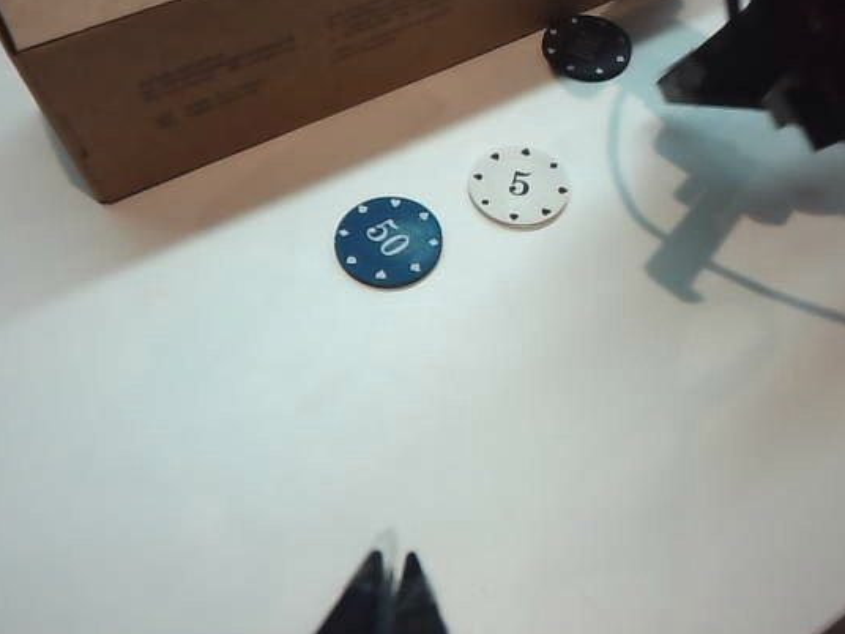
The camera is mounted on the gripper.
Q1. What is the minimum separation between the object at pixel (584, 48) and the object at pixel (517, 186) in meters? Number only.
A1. 0.046

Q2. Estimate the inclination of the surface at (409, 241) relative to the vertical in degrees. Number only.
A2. 89

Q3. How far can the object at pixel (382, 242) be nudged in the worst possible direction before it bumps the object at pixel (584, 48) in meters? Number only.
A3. 0.093

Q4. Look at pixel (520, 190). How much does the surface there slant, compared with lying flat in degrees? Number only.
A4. 1

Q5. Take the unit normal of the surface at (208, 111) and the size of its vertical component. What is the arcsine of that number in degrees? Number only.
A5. 2

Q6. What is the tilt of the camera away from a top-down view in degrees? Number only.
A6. 29

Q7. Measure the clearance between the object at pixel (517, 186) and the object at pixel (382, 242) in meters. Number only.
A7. 0.017

